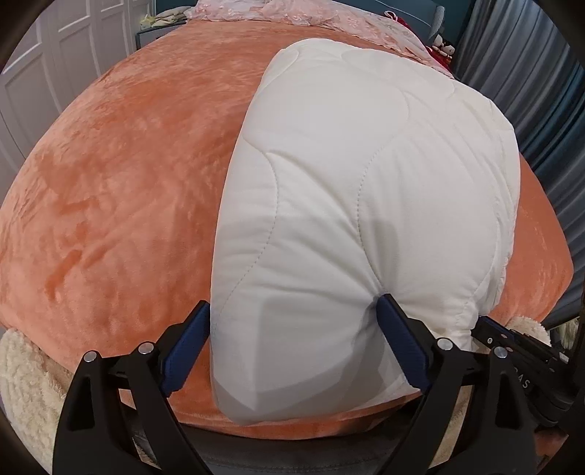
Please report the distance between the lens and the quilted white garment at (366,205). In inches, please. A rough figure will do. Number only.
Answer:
4
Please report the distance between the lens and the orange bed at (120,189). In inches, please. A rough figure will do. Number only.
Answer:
7
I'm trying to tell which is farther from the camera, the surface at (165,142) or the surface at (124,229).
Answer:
surface at (165,142)
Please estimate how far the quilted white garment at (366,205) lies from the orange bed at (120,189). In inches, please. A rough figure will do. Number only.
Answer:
9
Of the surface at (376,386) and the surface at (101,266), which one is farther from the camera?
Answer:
surface at (101,266)
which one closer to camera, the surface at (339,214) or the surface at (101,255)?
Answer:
surface at (339,214)
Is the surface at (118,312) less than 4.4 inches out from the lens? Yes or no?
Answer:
No
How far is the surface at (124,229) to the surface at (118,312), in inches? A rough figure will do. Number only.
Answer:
3
